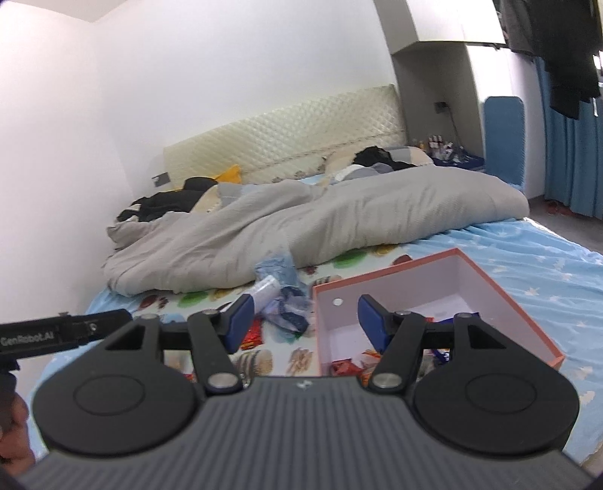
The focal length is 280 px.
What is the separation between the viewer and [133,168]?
2.042 meters

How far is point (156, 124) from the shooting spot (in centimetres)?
191.9

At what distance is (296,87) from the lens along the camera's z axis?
1.857m

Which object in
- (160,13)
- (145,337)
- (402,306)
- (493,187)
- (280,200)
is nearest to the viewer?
(145,337)

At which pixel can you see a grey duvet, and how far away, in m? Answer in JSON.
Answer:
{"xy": [302, 226], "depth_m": 0.826}

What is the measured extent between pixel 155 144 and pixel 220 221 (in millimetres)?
1586

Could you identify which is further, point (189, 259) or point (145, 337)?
point (189, 259)

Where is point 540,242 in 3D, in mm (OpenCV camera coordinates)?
(653, 24, 576)

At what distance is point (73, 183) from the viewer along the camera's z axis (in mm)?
1390

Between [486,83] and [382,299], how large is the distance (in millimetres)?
1734

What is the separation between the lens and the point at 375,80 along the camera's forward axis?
6.026 ft

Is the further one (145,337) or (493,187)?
(493,187)

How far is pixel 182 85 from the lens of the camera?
5.960 ft

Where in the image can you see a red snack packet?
(253,334)

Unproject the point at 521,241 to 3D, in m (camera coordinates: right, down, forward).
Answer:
(0.597, 0.022, 0.606)

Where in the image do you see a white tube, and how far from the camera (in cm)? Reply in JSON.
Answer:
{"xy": [266, 288], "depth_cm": 64.7}

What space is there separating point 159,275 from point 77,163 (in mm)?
1449

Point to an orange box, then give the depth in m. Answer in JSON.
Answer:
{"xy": [476, 290], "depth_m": 0.449}

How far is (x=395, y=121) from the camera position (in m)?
1.871

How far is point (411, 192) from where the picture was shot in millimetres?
864

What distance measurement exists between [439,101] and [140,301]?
227.4 centimetres
